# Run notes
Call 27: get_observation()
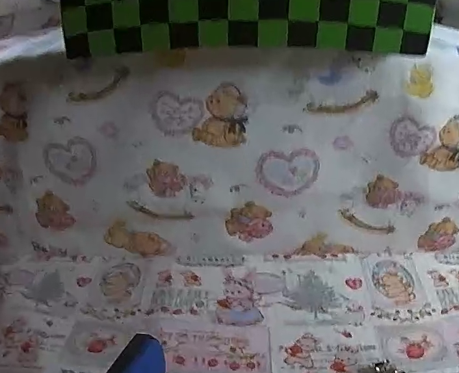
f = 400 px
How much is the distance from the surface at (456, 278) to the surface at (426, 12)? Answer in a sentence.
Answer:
The straight-line distance between the surface at (456, 278) and the surface at (426, 12) is 0.167 metres.
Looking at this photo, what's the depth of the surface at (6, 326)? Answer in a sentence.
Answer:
From the viewpoint of this photo, the surface at (6, 326) is 0.211 metres away.
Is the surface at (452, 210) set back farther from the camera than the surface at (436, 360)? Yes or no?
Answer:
yes
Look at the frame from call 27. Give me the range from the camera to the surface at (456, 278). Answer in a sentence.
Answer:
The z-distance from the camera to the surface at (456, 278) is 0.222 metres.
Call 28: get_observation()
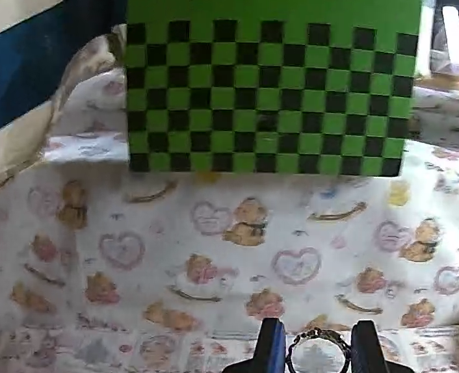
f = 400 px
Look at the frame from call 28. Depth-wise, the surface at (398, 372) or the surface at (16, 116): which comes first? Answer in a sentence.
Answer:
Of the surface at (398, 372) and the surface at (16, 116), nearest the camera position is the surface at (398, 372).
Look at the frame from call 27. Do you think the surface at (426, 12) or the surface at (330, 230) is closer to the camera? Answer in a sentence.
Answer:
Comparing how far the surface at (426, 12) and the surface at (330, 230) are from the camera, the nearer is the surface at (426, 12).
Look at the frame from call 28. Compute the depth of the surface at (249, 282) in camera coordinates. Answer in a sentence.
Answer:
In camera coordinates, the surface at (249, 282) has a depth of 0.290 metres.
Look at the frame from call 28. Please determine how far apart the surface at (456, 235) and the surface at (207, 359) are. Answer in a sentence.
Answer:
The vector from the surface at (456, 235) to the surface at (207, 359) has a length of 0.210 metres.
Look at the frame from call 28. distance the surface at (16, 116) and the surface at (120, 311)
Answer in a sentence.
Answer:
The distance separating the surface at (16, 116) and the surface at (120, 311) is roughly 0.170 metres.
